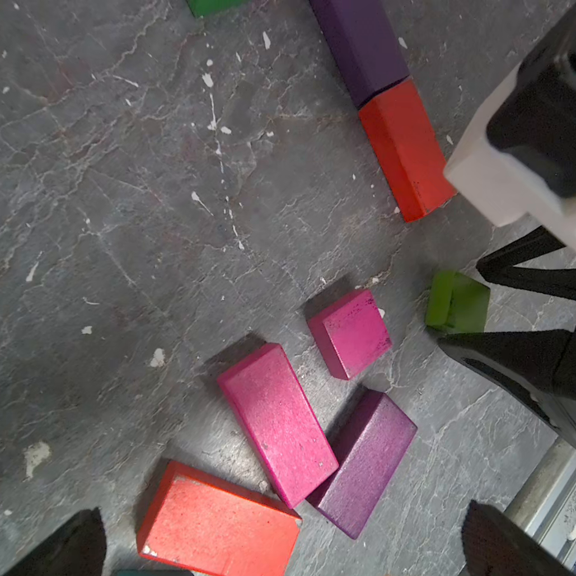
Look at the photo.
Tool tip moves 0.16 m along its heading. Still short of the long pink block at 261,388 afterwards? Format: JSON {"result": false}
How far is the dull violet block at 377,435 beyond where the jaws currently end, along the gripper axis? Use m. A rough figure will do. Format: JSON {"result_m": 0.08}
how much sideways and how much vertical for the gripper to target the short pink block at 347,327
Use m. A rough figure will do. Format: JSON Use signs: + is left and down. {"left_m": -0.03, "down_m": -0.01}
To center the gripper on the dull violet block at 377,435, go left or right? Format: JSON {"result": "right"}
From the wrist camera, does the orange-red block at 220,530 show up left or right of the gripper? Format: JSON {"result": "left"}
